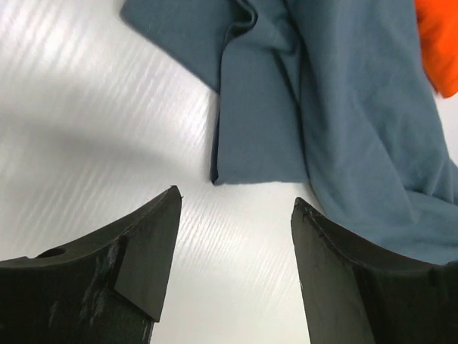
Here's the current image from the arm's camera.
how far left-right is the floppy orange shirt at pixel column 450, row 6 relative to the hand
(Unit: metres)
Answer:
Right by 0.190 m.
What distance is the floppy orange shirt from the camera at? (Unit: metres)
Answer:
0.261 m.
